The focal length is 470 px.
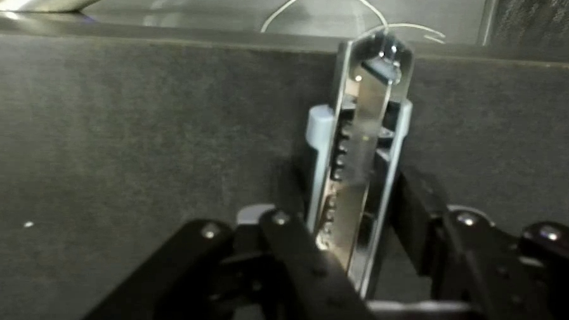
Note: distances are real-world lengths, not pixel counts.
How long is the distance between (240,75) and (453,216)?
0.080 m

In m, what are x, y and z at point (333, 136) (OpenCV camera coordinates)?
(0.016, -0.008, 0.154)

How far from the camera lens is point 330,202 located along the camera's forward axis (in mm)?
165

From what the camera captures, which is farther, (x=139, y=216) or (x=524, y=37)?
(x=524, y=37)

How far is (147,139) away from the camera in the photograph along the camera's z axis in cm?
16.4

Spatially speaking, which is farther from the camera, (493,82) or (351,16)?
(351,16)

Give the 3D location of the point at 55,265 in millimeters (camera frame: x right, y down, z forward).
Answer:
(-91, 42, 182)

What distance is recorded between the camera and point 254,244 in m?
0.122

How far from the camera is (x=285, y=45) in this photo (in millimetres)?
155

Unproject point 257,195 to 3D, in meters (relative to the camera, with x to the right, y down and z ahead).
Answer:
(-0.010, 0.013, 0.174)

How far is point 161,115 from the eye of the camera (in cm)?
16.0

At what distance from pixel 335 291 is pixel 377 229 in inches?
3.17

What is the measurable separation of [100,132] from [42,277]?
2.69 inches

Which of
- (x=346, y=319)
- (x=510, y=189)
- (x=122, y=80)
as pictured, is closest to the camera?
(x=346, y=319)

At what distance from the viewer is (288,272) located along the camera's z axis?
0.314ft

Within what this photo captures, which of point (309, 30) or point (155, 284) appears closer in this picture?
point (155, 284)

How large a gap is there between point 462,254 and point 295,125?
7.3 centimetres

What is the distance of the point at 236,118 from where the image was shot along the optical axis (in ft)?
0.532

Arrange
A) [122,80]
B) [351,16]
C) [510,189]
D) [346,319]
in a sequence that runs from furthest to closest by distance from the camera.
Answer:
[351,16]
[510,189]
[122,80]
[346,319]

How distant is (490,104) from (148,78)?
0.118 m

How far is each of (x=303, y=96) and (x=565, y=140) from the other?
0.314 ft

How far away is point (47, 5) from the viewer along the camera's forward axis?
0.225 m

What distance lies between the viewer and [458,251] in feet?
0.377
